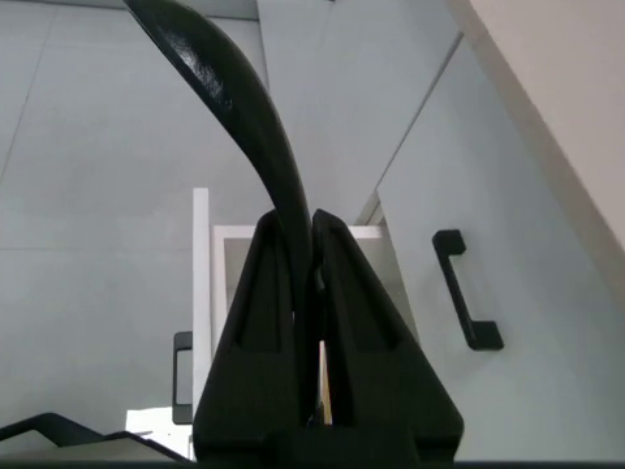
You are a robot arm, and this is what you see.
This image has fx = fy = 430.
If you measured from the camera, how much farther would the spot at pixel (121, 71) be than the spot at pixel (143, 207)? 0.245 m
how far away is the spot at pixel (413, 227) from the camera in this shot 0.460 m
please estimate depth for the spot at pixel (554, 86) 0.296 m
Where along the depth axis is the spot at pixel (120, 179), counting from the camera? 1.079 m
